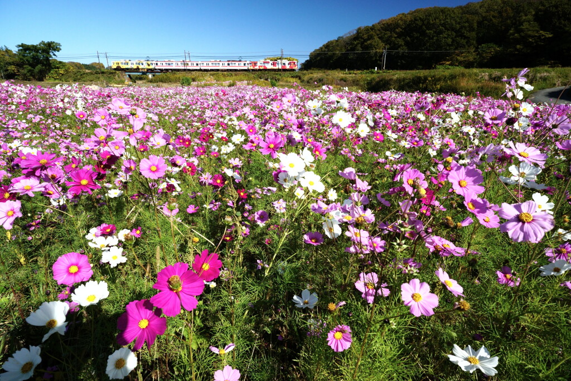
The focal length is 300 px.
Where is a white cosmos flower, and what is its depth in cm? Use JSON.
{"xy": [474, 360], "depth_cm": 43.2}
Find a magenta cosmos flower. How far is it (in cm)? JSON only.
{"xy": [177, 289], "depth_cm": 41.8}
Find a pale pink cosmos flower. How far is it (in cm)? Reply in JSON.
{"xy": [525, 221], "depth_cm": 43.4}
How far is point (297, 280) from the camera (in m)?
0.49
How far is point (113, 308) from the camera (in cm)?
47.0
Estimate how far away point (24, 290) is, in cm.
48.9
